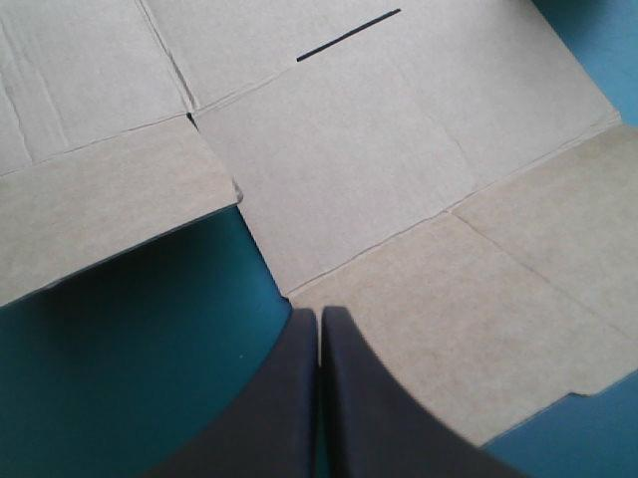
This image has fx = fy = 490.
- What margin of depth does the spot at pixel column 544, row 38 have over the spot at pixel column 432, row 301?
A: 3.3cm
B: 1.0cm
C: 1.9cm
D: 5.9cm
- A
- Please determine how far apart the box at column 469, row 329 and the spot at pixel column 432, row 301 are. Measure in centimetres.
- 1.8cm
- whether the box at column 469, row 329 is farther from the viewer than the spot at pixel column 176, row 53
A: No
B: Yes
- A
